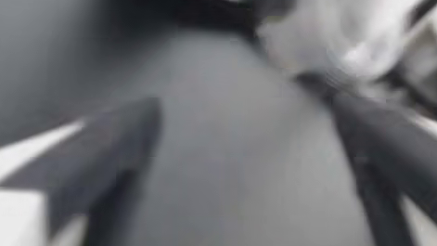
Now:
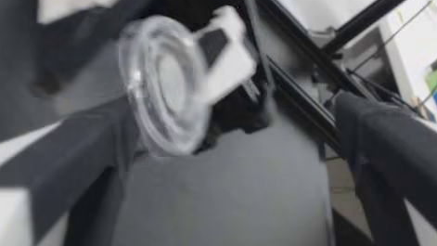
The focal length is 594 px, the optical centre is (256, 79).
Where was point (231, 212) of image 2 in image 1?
[317, 196]
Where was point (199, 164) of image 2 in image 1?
[283, 154]
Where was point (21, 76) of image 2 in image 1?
[115, 84]
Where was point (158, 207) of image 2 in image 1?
[248, 194]
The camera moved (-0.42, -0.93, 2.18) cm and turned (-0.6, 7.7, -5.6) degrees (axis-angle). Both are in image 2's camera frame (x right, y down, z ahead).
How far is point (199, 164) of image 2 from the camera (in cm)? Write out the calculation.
Match in image 1: (283, 154)
Lens distortion: small
Without the rotation = (283, 154) rotated by (0.6, -7.7, 5.6) degrees = (196, 146)
Parallax in y = 146 - 164 = -18 px
Pixels from centre = 146 - 79 = 67 px
Depth = (focal length × move down - pixels from centre × move ahead) / parallax = (594 × (-0.93) - 67 × 2.18) / (-18) = (-552.42 - 146.06) / (-18) = -698.48 / (-18) = 38.8 cm
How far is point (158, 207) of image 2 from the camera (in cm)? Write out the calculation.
Match in image 1: (248, 194)
Lens distortion: small
Without the rotation = (248, 194) rotated by (0.6, -7.7, 5.6) degrees = (157, 184)
Parallax in y = 184 - 207 = -23 px
Pixels from centre = 184 - 79 = 105 px
Depth = (focal length × move down - pixels from centre × move ahead) / parallax = (594 × (-0.93) - 105 × 2.18) / (-23) = (-552.42 - 228.9) / (-23) = -781.32 / (-23) = 34.0 cm
